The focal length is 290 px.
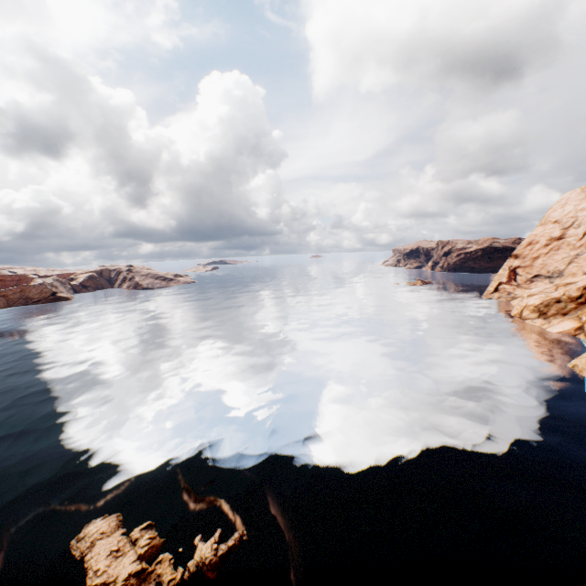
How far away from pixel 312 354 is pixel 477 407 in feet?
70.9

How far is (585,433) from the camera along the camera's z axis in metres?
24.0

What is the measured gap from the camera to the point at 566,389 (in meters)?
30.8

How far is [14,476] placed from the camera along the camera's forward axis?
875 inches

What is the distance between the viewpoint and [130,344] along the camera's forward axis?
5284cm

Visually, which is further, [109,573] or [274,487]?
[274,487]

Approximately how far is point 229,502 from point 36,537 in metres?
11.2

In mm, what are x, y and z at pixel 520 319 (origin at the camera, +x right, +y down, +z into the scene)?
(44264, 5077, 57000)

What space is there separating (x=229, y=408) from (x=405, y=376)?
820 inches

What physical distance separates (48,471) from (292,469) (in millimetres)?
18834

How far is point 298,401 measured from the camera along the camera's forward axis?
31.0 meters

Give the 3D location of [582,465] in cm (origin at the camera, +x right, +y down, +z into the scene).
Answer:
(2046, 1219, 2069)

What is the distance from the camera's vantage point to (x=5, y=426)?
29016mm

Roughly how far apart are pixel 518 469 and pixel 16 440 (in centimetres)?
4152

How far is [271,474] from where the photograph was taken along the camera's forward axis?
21.2 meters

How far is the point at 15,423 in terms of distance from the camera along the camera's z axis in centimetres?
2942

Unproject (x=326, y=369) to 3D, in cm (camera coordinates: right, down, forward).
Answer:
(439, 1004, 3847)

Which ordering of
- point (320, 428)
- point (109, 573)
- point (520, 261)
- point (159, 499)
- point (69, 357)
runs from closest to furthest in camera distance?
1. point (109, 573)
2. point (159, 499)
3. point (320, 428)
4. point (69, 357)
5. point (520, 261)

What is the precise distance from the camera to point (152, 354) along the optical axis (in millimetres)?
47094

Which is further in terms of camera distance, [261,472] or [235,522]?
[261,472]

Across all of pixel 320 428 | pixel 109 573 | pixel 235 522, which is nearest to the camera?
pixel 109 573

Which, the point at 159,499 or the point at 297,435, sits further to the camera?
the point at 297,435

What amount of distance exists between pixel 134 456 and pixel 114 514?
553 cm
